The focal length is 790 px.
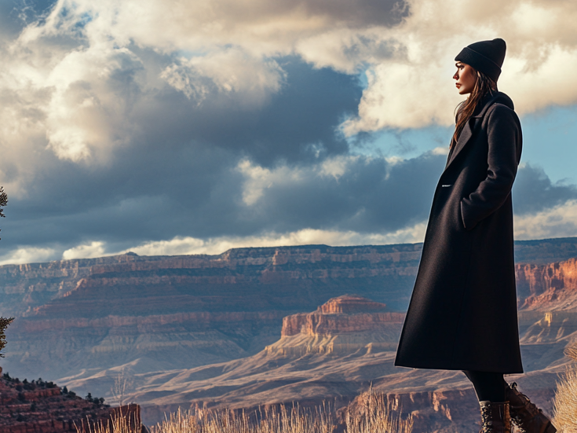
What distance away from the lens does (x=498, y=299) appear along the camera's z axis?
3.84m

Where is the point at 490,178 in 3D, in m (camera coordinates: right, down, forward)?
(0.98, -0.18, 3.72)

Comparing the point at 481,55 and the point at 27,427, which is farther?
the point at 27,427

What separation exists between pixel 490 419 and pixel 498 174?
1257mm

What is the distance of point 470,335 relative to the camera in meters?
3.79

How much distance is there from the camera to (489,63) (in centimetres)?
415

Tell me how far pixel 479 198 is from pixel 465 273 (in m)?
0.39

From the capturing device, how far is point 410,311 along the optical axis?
3890 mm

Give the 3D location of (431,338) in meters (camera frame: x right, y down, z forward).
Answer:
(0.71, 0.60, 3.85)

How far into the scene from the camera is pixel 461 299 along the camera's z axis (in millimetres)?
3840

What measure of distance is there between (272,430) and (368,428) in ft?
2.19

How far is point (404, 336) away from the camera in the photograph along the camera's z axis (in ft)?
13.1

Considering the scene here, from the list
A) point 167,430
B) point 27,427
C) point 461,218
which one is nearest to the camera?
point 461,218

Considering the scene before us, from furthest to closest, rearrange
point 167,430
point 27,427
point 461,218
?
point 27,427
point 167,430
point 461,218

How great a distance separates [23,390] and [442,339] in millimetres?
43244

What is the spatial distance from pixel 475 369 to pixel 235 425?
2.30m

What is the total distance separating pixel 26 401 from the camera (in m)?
42.8

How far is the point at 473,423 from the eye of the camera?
6963 centimetres

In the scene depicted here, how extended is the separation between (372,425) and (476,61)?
269 centimetres

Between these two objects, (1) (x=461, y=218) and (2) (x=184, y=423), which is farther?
(2) (x=184, y=423)

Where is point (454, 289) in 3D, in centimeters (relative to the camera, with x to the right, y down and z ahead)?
(83, 36, 386)

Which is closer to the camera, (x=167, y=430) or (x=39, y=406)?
(x=167, y=430)

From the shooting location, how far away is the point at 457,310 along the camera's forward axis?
3.84 meters
